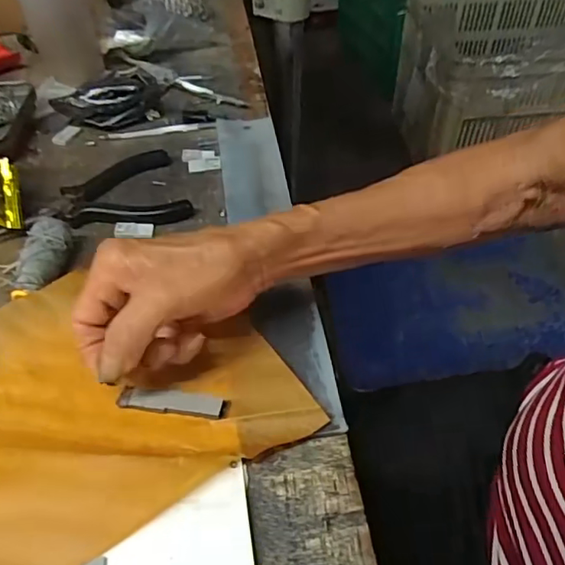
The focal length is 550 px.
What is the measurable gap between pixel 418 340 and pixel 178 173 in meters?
0.758

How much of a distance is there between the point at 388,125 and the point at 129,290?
63.15 inches

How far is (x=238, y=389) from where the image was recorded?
0.320 meters

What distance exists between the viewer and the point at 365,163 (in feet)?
5.903

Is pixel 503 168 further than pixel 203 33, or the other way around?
pixel 203 33

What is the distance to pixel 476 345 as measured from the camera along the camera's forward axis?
1.107 m

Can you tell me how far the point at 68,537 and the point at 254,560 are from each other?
91 mm

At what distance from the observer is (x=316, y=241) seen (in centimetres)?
31.7

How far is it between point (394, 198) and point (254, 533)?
8.10 inches

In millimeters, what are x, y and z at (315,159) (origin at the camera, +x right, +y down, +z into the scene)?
(103, -385, 1769)

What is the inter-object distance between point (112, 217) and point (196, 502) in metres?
0.249

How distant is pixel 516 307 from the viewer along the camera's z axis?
1119 mm

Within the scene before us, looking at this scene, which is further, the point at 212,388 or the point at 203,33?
the point at 203,33

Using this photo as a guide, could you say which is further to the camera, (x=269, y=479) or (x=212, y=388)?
(x=212, y=388)

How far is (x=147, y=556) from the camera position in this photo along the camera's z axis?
254 mm

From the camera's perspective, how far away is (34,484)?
27.3 centimetres

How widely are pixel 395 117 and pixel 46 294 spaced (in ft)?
5.039

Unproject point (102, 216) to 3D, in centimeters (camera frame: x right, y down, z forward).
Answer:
(-14.3, -5.1, 43.9)

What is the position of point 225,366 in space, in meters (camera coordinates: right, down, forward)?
(-0.035, 0.052, 0.333)

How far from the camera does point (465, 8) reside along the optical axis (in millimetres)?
1757

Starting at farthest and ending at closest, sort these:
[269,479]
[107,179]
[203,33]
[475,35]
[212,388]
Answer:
[475,35] → [203,33] → [107,179] → [212,388] → [269,479]

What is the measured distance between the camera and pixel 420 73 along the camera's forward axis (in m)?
1.582

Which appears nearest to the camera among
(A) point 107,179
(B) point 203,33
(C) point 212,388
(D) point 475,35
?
(C) point 212,388
